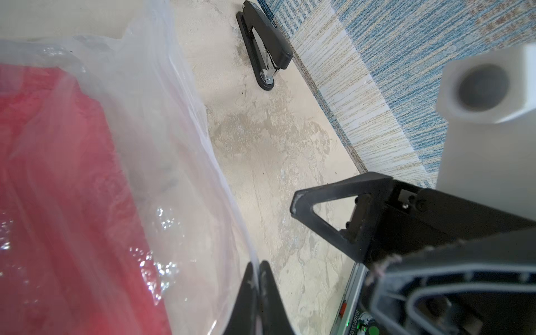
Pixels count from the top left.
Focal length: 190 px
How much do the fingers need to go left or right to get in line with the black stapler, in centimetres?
Looks like 1.4 centimetres to the right.
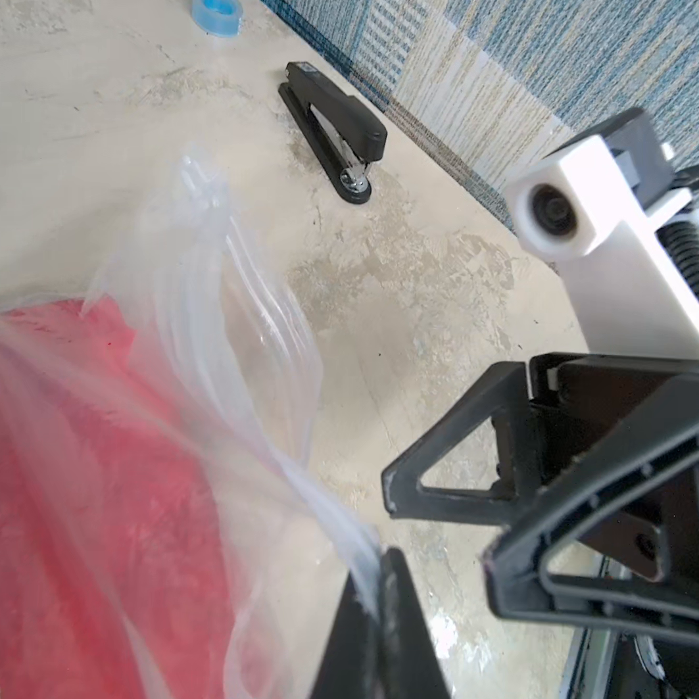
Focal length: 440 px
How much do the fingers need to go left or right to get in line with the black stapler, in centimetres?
Looks like 3.3 centimetres to the left.
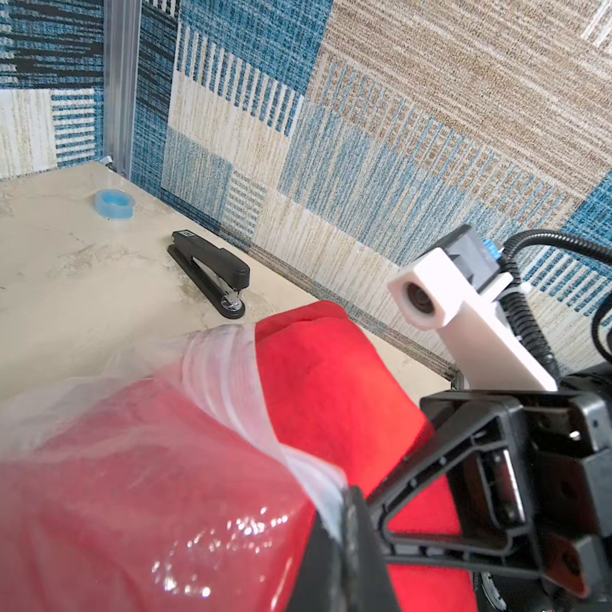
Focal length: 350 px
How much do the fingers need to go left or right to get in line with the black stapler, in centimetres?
Looks like 17.4 centimetres to the left.
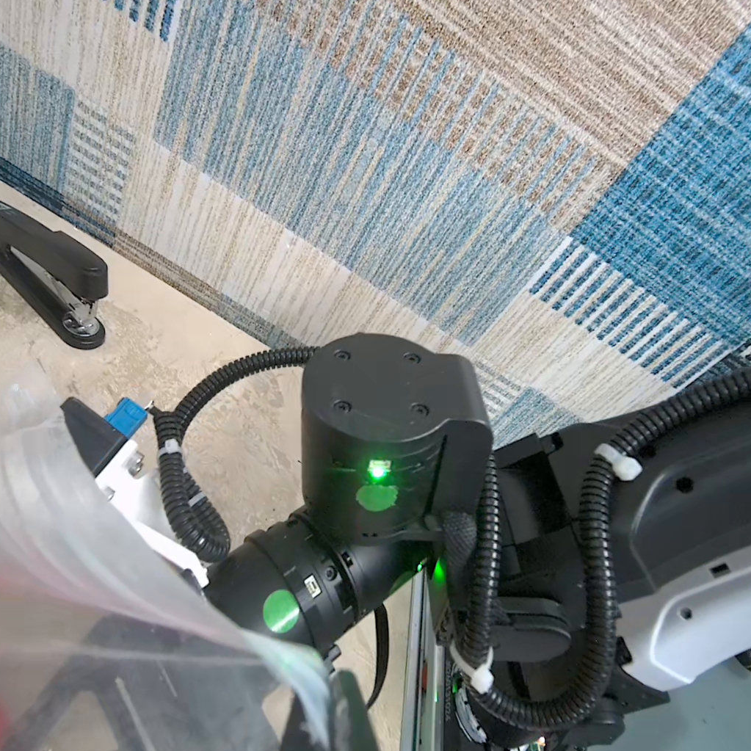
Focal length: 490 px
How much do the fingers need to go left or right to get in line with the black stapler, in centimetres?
Looks like 23.5 centimetres to the left.
